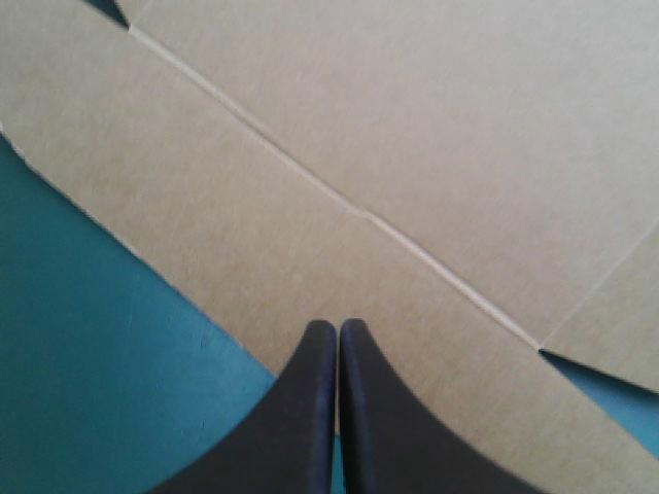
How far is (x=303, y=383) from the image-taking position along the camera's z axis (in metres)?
0.089

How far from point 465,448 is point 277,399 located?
3.0cm

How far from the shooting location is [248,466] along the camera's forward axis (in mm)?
65

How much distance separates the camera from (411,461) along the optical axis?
0.066 meters

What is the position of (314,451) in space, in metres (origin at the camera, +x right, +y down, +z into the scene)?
(-0.002, 0.031, 0.069)

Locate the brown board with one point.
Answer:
(412,135)

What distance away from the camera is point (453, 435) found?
7.4 centimetres

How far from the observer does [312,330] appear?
0.111 meters

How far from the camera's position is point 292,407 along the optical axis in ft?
0.267

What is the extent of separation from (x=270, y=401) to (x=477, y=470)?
0.113 ft

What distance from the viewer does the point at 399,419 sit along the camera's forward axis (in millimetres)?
78

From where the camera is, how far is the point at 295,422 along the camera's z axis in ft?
0.252

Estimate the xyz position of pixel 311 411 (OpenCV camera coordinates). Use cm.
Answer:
(-0.3, 3.0, 8.0)
